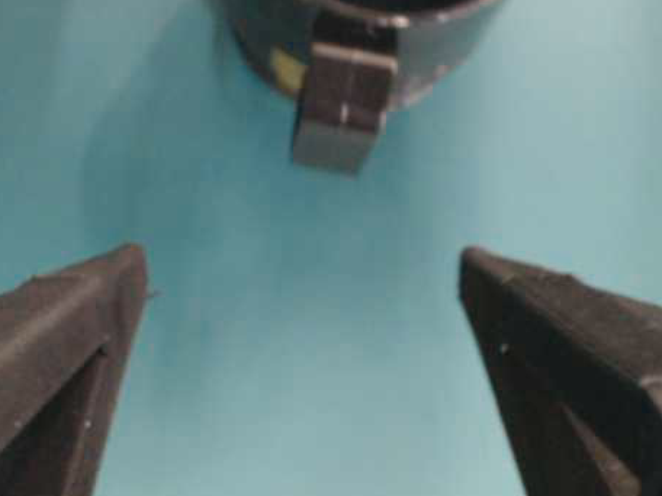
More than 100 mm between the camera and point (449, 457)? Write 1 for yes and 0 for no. 1
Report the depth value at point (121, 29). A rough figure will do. 237 mm
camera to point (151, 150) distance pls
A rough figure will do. 231 mm
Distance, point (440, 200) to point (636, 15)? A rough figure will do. 80 mm
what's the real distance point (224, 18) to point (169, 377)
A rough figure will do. 94 mm
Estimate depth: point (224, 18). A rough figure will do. 241 mm
